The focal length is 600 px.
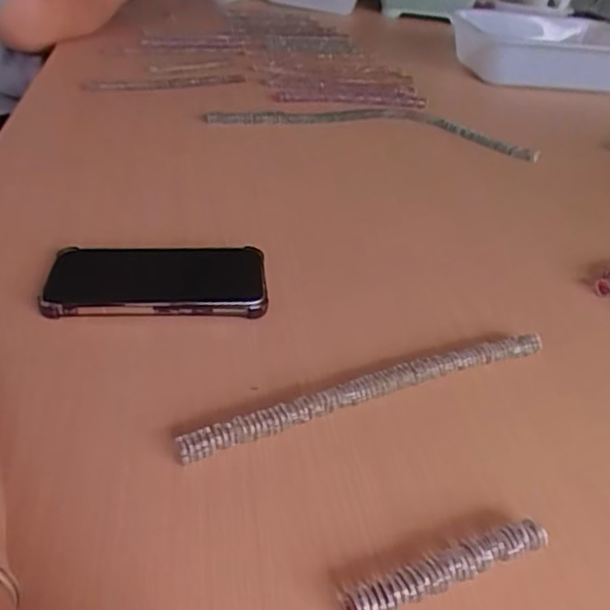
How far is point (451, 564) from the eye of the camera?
0.286 metres

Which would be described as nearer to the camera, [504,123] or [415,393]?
[415,393]

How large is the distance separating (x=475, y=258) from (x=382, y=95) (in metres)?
0.312

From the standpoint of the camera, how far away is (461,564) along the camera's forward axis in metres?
0.288

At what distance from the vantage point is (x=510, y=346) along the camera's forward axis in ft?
1.399

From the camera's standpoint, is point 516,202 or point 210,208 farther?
point 210,208

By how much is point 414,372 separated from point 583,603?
15.8 centimetres

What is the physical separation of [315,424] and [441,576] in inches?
4.44

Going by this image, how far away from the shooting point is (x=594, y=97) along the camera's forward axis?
1.033 metres

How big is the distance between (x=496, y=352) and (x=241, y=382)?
18.3 centimetres

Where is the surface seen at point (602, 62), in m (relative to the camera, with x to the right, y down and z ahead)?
(0.508, -0.414, 1.022)

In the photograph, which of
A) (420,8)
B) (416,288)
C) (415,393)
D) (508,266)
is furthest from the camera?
(420,8)

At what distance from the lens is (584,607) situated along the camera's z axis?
0.294m

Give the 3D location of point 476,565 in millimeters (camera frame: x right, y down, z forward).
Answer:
(83, 126, 291)

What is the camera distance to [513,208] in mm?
901

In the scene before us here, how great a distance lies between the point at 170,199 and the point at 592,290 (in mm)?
740

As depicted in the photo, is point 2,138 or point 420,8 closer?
point 2,138

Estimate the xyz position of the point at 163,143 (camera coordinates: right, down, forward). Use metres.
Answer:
(-0.219, -0.250, 0.929)

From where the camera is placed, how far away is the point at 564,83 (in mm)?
1043

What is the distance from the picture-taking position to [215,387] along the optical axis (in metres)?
0.434

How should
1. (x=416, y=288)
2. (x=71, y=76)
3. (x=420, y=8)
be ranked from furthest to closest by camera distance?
(x=420, y=8) → (x=416, y=288) → (x=71, y=76)

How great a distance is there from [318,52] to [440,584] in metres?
0.980

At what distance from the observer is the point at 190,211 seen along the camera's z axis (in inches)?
42.28
